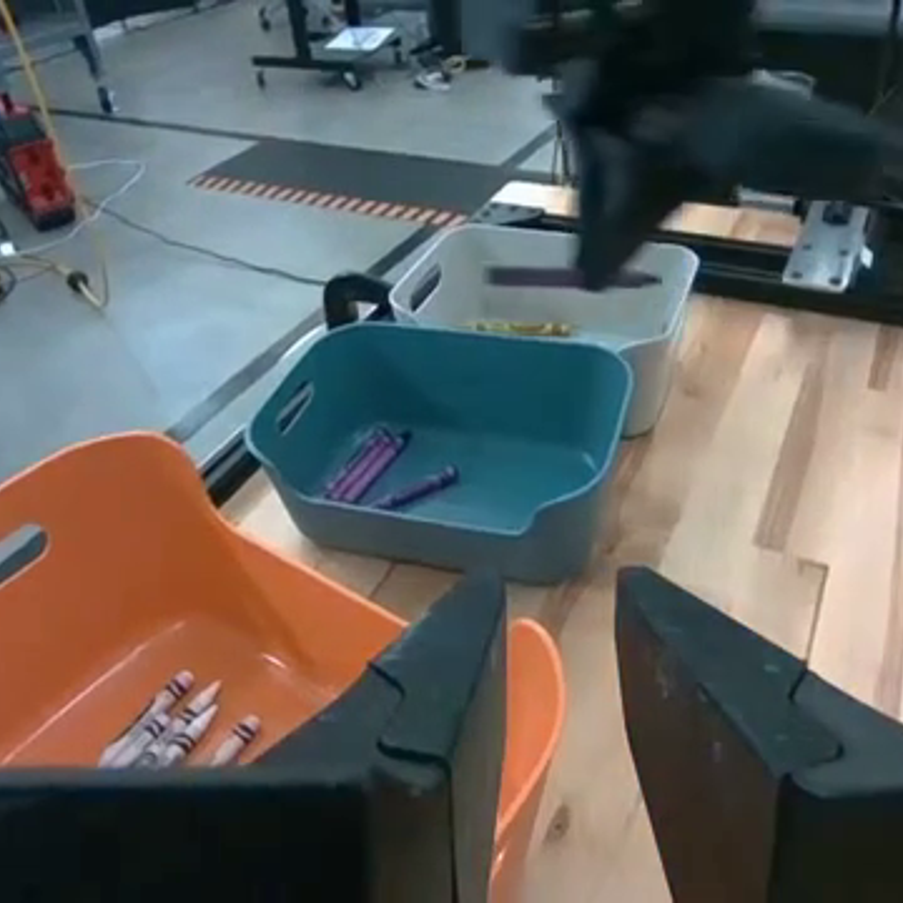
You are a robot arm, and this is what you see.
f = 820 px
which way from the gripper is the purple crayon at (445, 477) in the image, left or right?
left
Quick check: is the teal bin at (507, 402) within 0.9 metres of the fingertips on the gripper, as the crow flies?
Yep
